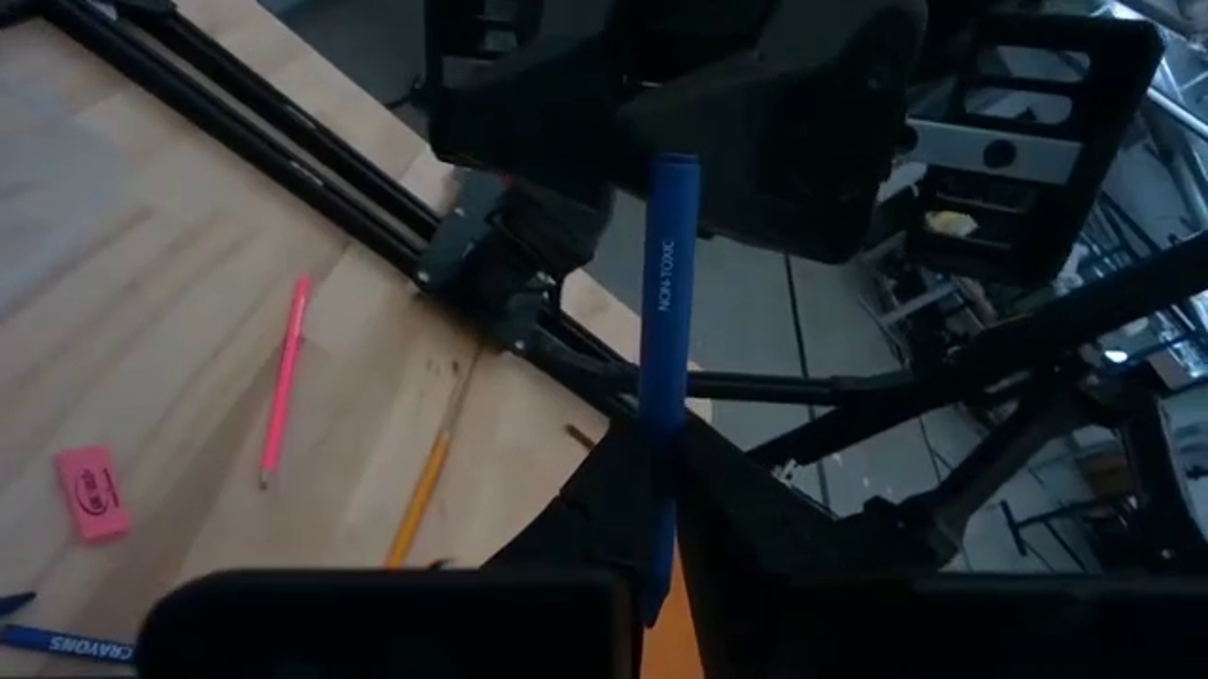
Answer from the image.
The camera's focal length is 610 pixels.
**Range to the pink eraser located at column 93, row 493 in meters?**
Estimated at 0.311 meters.

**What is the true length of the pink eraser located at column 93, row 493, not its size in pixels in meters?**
I'd guess 0.050 meters.

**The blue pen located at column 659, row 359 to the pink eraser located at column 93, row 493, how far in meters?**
The distance is about 0.354 meters.

